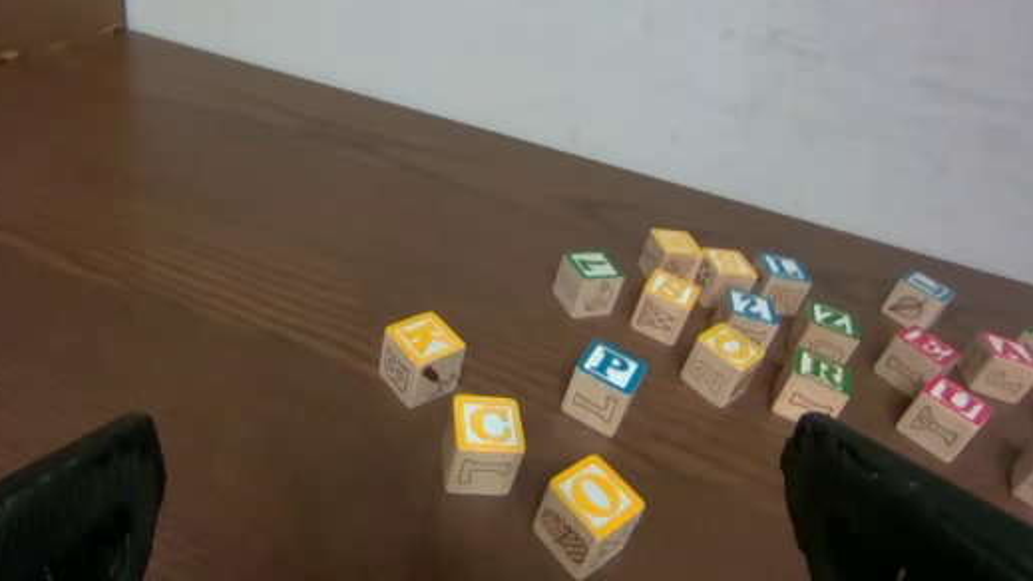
Check whether the width of the block at pixel column 484, row 444 is under 62 millimetres.
yes
